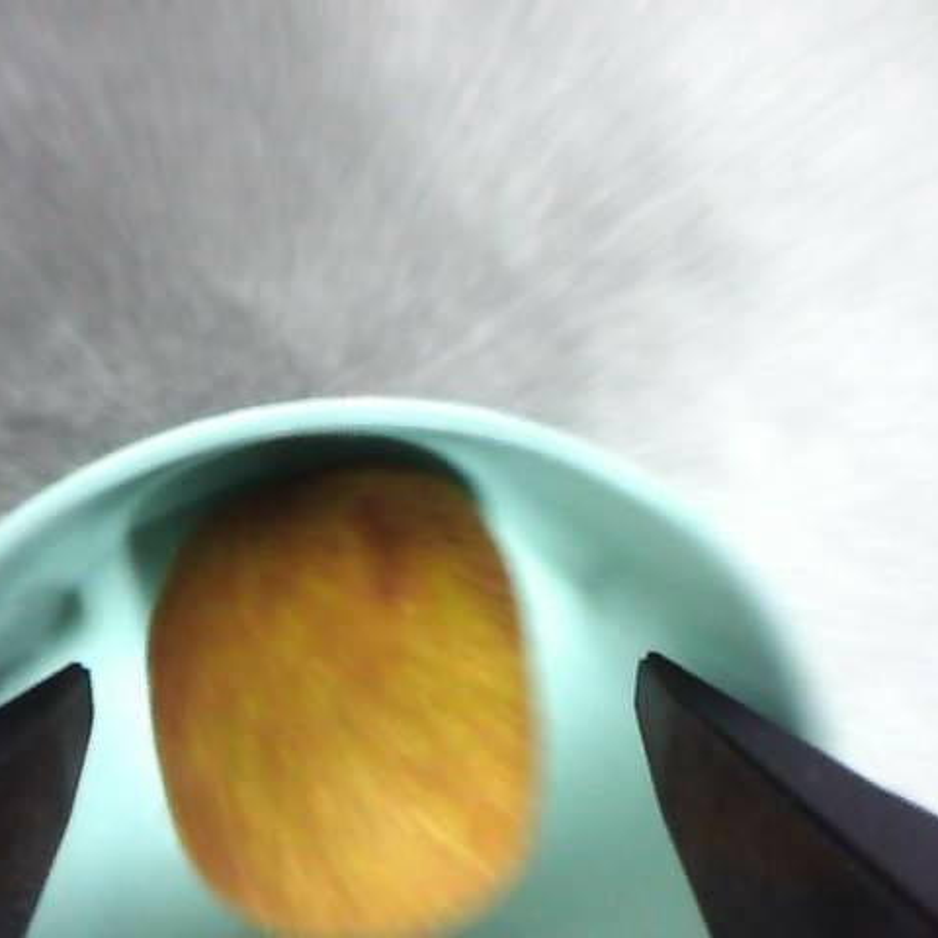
Say how far the tool tip is from the golden oval fruit seen at (344, 684). Answer in millimeters. Just the number. 10
Give the two-axis move, ignoring depth, that centers the gripper on the mint-green bowl seen at (647, 567). Answer in millimeters. Just the number. Count right and up as positive. +48, +0
